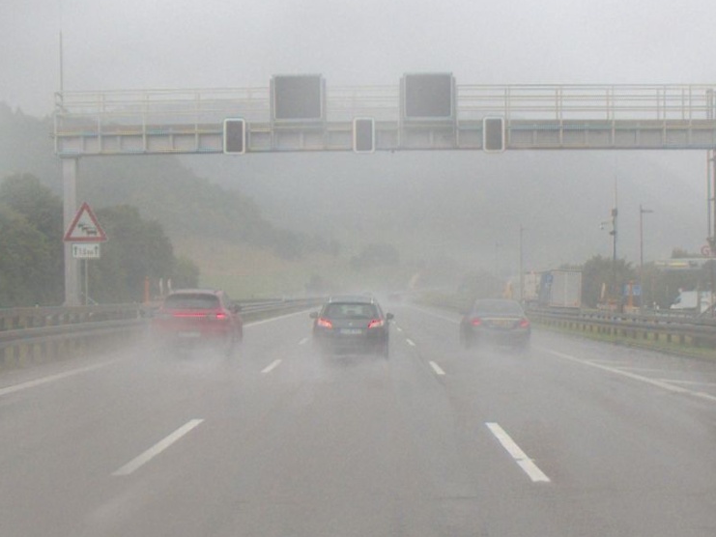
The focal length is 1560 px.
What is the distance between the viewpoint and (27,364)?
4078cm

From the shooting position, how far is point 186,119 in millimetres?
44517

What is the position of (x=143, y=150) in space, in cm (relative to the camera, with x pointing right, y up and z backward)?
(-618, 326, -4528)

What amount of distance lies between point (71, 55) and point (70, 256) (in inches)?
196

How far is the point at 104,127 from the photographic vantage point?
41048 millimetres

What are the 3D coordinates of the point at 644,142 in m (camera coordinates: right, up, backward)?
(8.37, 3.50, -45.27)

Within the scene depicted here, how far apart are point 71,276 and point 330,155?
8500mm

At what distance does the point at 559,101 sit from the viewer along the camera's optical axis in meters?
45.7

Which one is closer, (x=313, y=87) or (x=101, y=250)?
(x=101, y=250)

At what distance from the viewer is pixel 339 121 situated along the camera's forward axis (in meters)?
44.9

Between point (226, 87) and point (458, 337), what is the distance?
31.2 feet

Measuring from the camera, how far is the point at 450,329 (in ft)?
147

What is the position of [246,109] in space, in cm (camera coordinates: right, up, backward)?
(-316, 433, -4467)

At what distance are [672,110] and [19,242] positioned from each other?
1873cm

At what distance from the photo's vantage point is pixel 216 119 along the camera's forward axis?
44625 mm

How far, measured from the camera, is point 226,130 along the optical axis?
44801 millimetres

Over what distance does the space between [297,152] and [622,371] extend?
36.4 ft

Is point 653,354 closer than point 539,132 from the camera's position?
Yes

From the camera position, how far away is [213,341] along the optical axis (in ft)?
117

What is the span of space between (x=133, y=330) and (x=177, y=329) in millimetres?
5894

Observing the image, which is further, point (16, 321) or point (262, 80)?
point (262, 80)
